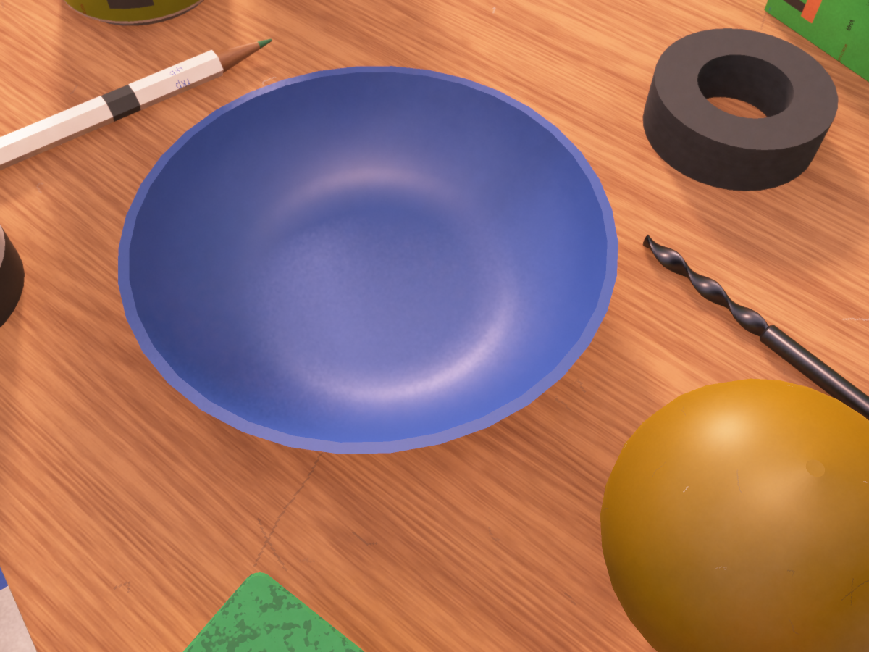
1. checking depth order, the ball at [744, 521] or the bowl at [368, 259] nearer the camera? Answer in JSON.
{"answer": "ball"}
2. the depth at the spot at pixel [509, 105]? (Unit: centimetres) Answer in JSON.
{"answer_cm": 26.8}
3. How far back from the lens is the spot at pixel [693, 623]? (Unit: centimetres) Answer in JSON.
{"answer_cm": 16.2}
4. What distance is the spot at pixel [783, 442] from the camera at? (Unit: centimetres) Answer in JSON.
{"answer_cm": 16.1}
5. What's the distance to the spot at pixel [392, 82] from the camera position? (Unit: centimetres) Answer in JSON.
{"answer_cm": 27.7}
6. If I'm looking through this camera, how far away is the spot at pixel [523, 217]? (Unit: centimetres) Answer in JSON.
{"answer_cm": 26.5}
7. Is the spot at pixel [252, 618] set back farther from the camera than the spot at pixel [479, 135]? Answer in JSON.
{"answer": false}
